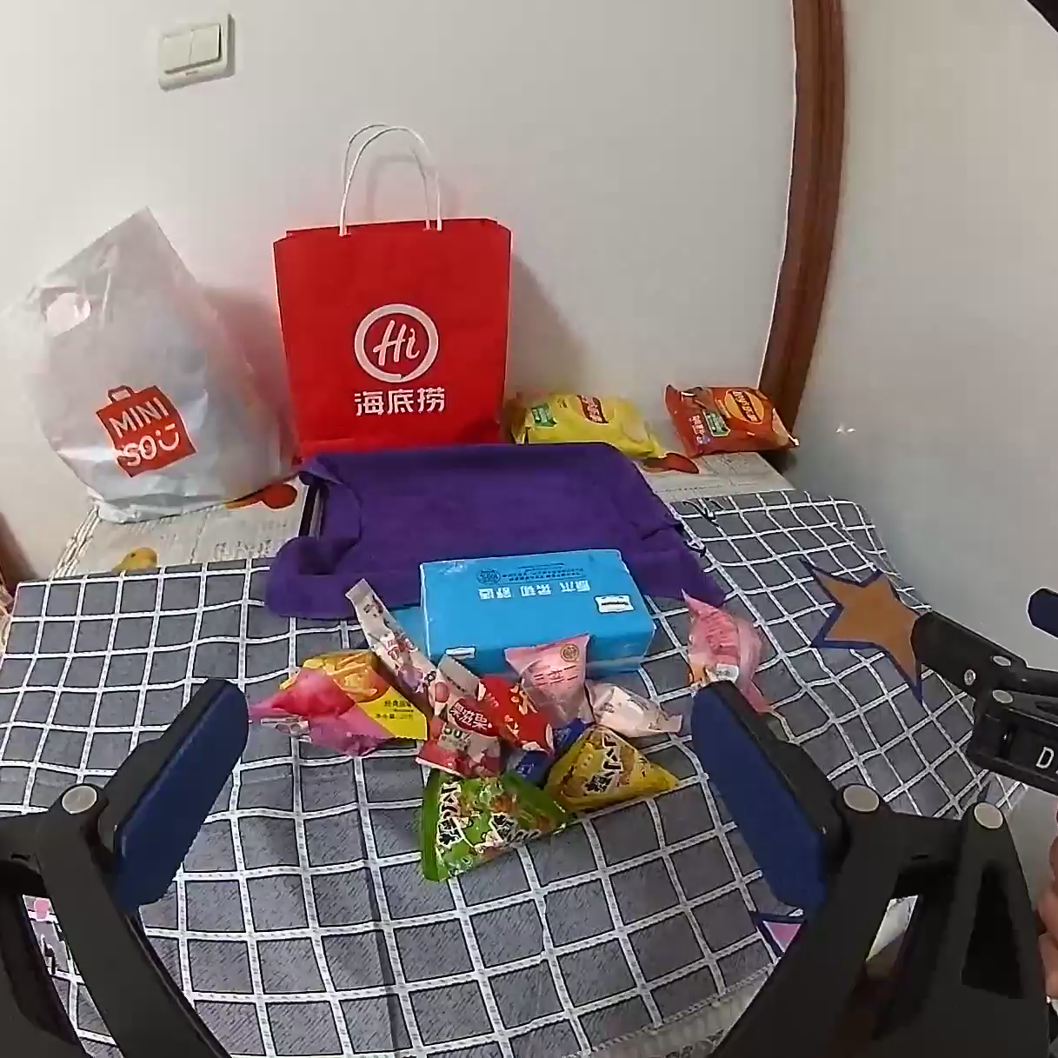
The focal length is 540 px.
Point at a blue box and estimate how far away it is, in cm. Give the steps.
Location: (482, 608)
Endpoints: (424, 626), (647, 609)
Apparent size = √((647 - 424)² + (626 - 609)²) = 224 px
True size ≈ 15.3 cm
Distance from the camera = focal length × true size / apparent size = 540 × 15.3 / 224 = 36.9 cm
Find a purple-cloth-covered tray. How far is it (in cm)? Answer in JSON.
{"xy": [400, 510], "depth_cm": 53.4}
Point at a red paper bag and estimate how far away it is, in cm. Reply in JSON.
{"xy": [395, 314], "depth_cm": 49.0}
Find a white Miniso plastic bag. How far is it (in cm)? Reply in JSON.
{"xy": [149, 404], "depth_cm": 44.6}
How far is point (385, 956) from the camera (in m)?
0.213
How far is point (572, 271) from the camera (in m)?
0.598
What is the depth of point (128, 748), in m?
0.299
